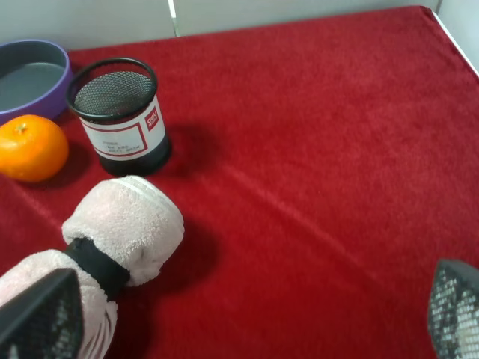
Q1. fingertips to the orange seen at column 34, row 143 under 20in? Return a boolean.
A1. True

